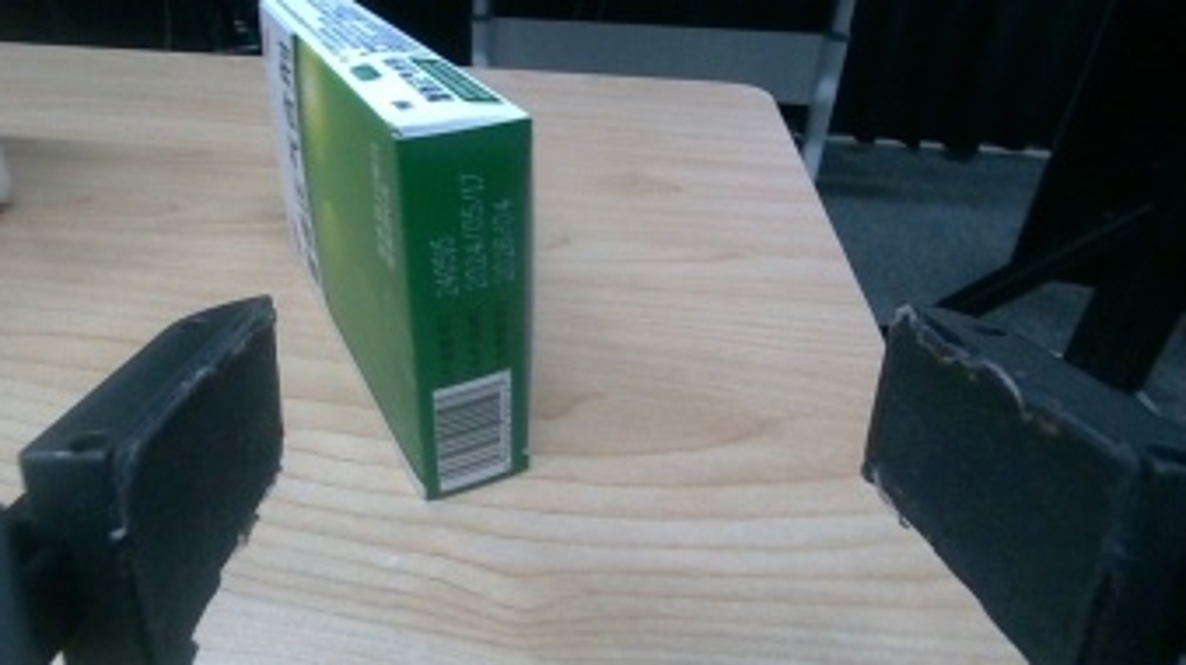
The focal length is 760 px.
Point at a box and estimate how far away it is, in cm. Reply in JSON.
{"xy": [404, 141], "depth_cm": 13.7}
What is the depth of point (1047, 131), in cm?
177.7
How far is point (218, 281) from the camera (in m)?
0.272
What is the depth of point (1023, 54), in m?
1.703
